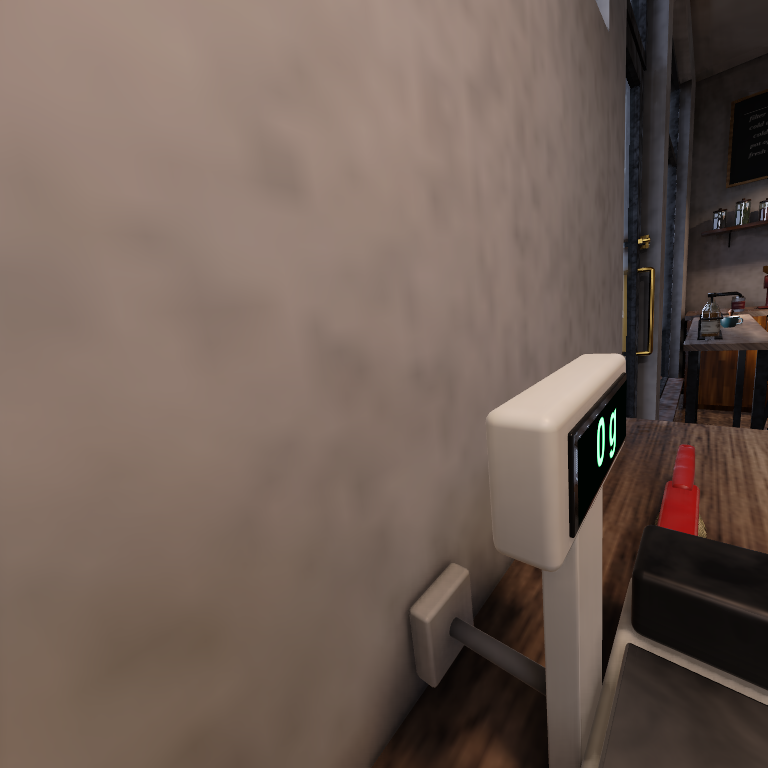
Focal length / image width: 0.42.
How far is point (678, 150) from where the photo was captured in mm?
2918

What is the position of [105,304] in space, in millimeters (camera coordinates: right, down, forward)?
(-110, -31, 136)

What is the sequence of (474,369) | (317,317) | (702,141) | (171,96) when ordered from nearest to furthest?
(171,96)
(317,317)
(474,369)
(702,141)

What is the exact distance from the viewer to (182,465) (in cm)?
15.9

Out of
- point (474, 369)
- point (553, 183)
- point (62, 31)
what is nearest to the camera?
point (62, 31)

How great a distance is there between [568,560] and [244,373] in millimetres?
201

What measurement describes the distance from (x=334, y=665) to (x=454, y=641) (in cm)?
12.6

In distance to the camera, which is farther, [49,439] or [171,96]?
[171,96]

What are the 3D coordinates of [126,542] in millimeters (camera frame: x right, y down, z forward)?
(-108, 67, 145)

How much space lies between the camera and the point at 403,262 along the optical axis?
0.268 m

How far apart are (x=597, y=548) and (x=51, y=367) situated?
0.296 meters

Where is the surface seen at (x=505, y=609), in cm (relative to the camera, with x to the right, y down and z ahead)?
(13.5, 25.1, 38.4)

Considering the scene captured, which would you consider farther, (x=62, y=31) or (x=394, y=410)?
(x=394, y=410)

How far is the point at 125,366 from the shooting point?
0.142 meters

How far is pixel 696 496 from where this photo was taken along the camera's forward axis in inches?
17.49

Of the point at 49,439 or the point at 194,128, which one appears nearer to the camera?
the point at 49,439

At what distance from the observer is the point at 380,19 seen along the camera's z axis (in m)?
0.238

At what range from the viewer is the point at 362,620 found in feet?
0.825

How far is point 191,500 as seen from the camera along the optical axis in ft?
0.534

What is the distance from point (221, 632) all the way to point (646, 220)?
218.5 cm

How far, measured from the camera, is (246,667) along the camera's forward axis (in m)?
0.187

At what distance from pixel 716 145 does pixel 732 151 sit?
0.147 metres

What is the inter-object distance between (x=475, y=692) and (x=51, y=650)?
1.056ft
